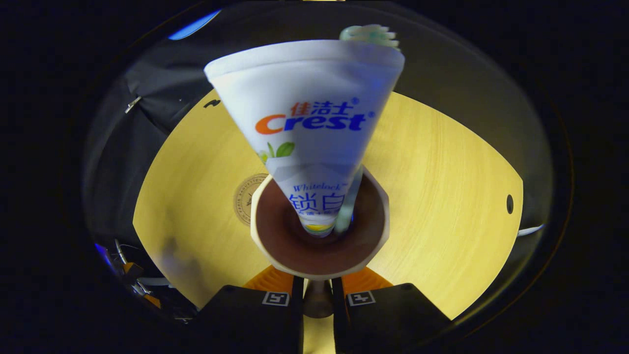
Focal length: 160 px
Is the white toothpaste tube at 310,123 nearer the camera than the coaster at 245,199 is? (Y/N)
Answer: Y
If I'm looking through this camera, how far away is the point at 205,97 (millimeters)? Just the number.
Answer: 390
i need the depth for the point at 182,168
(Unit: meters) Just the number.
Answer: 0.28
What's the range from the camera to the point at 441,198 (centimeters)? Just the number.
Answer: 19
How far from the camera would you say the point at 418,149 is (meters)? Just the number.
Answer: 0.23
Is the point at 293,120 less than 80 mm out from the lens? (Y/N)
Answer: Y
